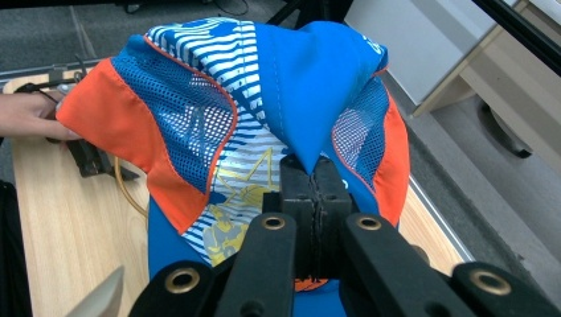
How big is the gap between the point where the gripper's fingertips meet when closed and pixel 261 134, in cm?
2.5

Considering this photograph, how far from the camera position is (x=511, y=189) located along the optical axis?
149.4cm

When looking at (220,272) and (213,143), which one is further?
(213,143)

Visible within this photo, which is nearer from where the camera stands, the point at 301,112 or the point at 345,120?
the point at 301,112

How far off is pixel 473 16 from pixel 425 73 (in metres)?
0.307

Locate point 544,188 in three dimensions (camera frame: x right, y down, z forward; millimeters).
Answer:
(1454, 159, 1563)

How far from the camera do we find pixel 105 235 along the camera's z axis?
1.275 ft

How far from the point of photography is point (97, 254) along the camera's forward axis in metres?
0.375

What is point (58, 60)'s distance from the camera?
125.7 cm

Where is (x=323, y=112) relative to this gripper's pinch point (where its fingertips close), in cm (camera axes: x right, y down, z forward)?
(0.8, -2.6, 0.1)

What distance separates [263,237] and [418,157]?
155.4 centimetres

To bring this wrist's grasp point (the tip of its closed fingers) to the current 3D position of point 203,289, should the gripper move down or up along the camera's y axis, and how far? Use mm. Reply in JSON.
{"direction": "down", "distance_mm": 17}

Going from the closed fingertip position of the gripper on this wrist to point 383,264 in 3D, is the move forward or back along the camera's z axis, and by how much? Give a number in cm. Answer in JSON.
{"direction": "back", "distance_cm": 5.5}

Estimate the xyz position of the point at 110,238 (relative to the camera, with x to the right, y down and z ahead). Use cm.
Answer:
(-23.0, 10.8, 38.8)

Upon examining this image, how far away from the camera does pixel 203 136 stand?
12.6cm

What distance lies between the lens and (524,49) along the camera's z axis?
3.681 ft

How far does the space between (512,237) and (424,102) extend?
76.4 centimetres

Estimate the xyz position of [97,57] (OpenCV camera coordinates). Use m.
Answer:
(-0.841, -0.471, 1.316)

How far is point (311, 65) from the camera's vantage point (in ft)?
0.401

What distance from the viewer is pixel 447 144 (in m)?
1.547

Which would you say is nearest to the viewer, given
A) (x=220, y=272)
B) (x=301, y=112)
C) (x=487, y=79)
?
(x=220, y=272)

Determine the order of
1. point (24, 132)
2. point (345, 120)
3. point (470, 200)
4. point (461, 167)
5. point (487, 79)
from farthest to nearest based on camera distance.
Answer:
point (461, 167)
point (470, 200)
point (487, 79)
point (24, 132)
point (345, 120)

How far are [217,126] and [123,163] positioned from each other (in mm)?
379

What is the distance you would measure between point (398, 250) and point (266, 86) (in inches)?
2.87

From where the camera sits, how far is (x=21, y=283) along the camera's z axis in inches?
14.77

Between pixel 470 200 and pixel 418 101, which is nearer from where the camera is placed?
pixel 470 200
